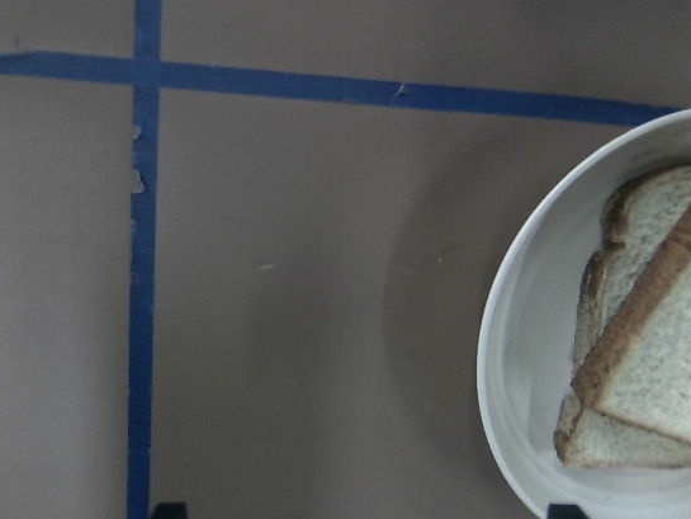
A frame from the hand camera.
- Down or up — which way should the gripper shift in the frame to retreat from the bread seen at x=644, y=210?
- down
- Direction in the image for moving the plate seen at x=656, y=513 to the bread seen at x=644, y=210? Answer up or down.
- up
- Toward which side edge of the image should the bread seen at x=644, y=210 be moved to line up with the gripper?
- left
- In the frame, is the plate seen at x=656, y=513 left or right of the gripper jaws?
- right
